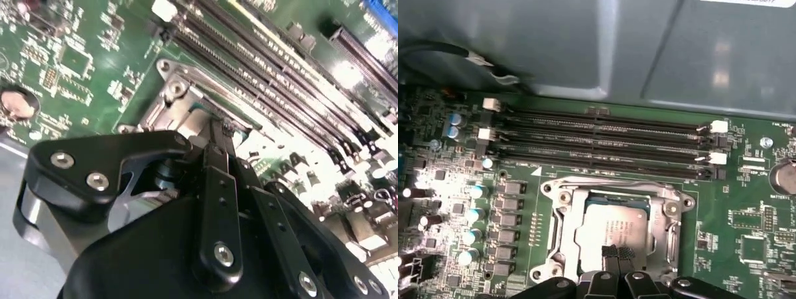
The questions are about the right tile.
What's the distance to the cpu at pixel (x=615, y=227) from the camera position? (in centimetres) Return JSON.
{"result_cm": 16.4}

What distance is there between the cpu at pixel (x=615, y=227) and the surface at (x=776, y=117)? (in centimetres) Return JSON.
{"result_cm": 13.3}

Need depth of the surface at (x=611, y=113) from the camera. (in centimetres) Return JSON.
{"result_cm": 18.5}

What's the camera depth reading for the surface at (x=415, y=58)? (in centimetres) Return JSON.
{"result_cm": 14.4}

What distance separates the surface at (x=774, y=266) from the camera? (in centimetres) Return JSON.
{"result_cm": 16.6}

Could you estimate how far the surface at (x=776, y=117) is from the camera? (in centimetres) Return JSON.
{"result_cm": 17.7}

